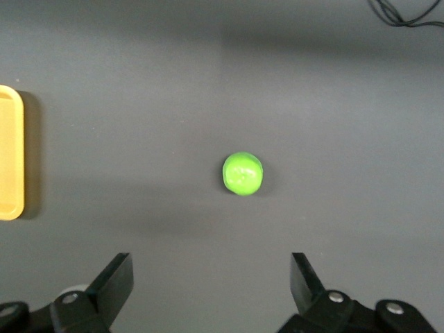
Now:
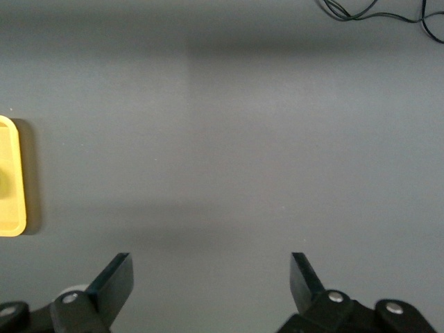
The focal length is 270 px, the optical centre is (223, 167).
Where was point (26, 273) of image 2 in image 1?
[18, 259]
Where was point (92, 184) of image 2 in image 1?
[101, 172]
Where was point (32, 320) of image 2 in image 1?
on the gripper
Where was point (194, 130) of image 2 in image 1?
[219, 125]
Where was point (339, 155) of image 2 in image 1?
[369, 169]
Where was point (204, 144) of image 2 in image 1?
[227, 142]
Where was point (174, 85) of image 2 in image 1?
[203, 75]
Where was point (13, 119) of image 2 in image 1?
[19, 92]
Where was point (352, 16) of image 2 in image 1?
[404, 22]
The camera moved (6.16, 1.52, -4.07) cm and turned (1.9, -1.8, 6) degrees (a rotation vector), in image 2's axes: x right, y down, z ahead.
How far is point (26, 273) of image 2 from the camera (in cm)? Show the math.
Same point in image 1: (18, 259)
Lens distortion: small
Corrected for the turn = (18, 259) rotated by (-1.9, 1.8, -6) degrees = (39, 287)
Parallax in y = 287 - 273 = 14 px
Pixels from centre = 287 - 167 = 120 px
Depth = (focal length · move down - pixels from centre · move ahead) / parallax = (270 · 1.52 - 120 · (-4.07)) / 14 = (410.4 - (-488.4)) / 14 = 898.8 / 14 = 64.2 cm
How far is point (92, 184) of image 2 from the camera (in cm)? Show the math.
Same point in image 1: (101, 172)
Lens distortion: small
Corrected for the turn = (101, 172) rotated by (-1.9, 1.8, -6) degrees = (112, 193)
Parallax in x = 112 - 92 = 20 px
Pixels from centre = 112 - 223 = -111 px
Depth = (focal length · move right - pixels from centre · move ahead) / parallax = (270 · 6.16 - (-111) · (-4.07)) / 20 = (1663.2 - 451.77) / 20 = 1211.43 / 20 = 60.6 cm
